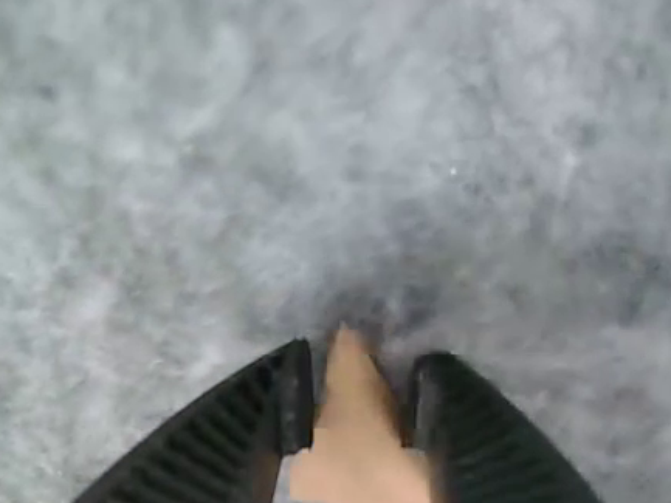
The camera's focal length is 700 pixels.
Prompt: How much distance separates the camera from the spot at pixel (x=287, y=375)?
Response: The spot at pixel (x=287, y=375) has a depth from the camera of 11.4 centimeters.

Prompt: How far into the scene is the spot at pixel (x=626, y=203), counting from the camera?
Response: The distance from the camera to the spot at pixel (x=626, y=203) is 10.5 centimeters.

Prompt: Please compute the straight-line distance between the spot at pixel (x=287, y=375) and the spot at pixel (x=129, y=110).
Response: Going straight from the spot at pixel (x=287, y=375) to the spot at pixel (x=129, y=110) covers 4.7 centimeters.

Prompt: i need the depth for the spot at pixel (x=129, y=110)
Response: From the viewpoint of this photo, the spot at pixel (x=129, y=110) is 10.4 centimeters away.

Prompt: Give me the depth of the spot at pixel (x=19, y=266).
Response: By my estimate, the spot at pixel (x=19, y=266) is 11.6 centimeters from the camera.

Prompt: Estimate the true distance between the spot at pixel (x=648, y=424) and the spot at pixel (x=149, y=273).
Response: The estimated distance from the spot at pixel (x=149, y=273) to the spot at pixel (x=648, y=424) is 9.1 centimeters.

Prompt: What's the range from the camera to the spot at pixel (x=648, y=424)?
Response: Relative to the camera, the spot at pixel (x=648, y=424) sits at a depth of 12.3 centimeters.

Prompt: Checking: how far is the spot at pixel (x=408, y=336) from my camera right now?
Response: By my estimate, the spot at pixel (x=408, y=336) is 11.8 centimeters from the camera.

